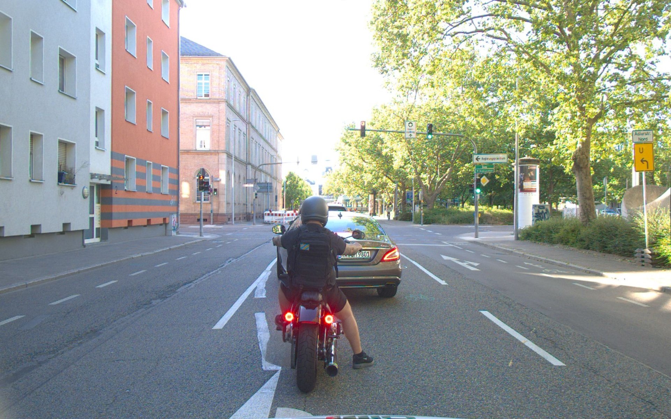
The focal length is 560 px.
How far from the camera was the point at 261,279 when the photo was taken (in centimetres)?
1226

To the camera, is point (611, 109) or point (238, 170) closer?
point (611, 109)

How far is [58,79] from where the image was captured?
17379 millimetres

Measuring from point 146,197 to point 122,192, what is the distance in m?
2.99

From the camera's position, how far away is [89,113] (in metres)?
19.7

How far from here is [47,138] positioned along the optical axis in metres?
16.7

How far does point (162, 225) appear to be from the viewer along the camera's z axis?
2890cm

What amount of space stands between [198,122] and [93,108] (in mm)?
28482

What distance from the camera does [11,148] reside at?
49.0 ft

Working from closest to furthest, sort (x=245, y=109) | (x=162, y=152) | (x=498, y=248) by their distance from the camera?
(x=498, y=248) → (x=162, y=152) → (x=245, y=109)

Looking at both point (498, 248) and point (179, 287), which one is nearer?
point (179, 287)

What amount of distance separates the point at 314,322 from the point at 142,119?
22946 mm

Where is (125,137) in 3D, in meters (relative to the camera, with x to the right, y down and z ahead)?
(-8.83, -2.69, 23.16)

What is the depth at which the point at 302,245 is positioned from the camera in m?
4.94

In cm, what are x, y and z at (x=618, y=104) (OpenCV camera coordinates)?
(1034, -362, 2102)

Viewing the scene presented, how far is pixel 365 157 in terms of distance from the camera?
76336 mm

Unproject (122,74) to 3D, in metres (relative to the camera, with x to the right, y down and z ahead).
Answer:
(-8.82, -5.06, 22.82)

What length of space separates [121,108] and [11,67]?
7794 millimetres

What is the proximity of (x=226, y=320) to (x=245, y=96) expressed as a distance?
53.7 metres

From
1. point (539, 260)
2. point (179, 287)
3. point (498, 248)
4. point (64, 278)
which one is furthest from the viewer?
point (498, 248)

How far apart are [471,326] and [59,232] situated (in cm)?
1457

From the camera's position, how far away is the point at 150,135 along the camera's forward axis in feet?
86.9

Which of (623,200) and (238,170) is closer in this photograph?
(623,200)
